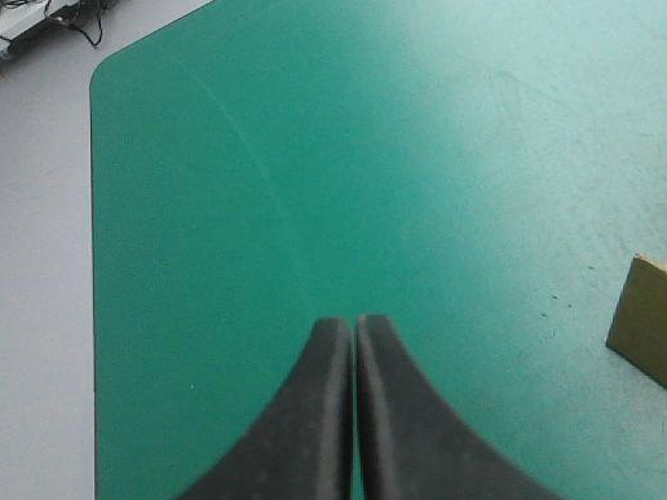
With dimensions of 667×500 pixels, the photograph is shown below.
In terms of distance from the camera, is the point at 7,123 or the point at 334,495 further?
the point at 7,123

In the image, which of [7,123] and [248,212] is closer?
[248,212]

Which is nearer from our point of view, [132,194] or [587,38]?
[587,38]

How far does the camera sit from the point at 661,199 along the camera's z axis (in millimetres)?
412

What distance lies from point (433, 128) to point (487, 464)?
448 mm

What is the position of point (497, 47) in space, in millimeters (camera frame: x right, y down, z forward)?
(131, -163, 501)

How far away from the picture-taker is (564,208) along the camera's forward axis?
43.6cm

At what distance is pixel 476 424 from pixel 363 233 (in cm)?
16.0

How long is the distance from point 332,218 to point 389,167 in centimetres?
6.1

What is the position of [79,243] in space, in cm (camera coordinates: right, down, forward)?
(-70.1, -2.0, 179.7)

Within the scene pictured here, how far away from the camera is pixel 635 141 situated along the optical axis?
1.415 feet

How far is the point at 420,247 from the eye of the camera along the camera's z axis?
1.539 feet

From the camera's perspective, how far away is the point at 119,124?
65.6 centimetres

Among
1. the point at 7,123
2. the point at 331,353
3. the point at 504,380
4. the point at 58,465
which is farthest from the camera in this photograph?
the point at 7,123

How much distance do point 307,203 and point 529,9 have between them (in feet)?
0.78

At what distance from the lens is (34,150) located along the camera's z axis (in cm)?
203.8

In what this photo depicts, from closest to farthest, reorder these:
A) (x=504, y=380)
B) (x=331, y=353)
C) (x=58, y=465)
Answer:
(x=331, y=353)
(x=504, y=380)
(x=58, y=465)

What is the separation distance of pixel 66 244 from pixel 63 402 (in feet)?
1.45

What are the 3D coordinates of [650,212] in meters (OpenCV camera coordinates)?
(0.205, -0.024, 0.412)

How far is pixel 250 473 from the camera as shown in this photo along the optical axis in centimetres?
7.3

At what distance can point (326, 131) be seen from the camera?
0.54 m

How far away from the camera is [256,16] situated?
63.1 centimetres

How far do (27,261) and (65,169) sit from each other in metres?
0.29
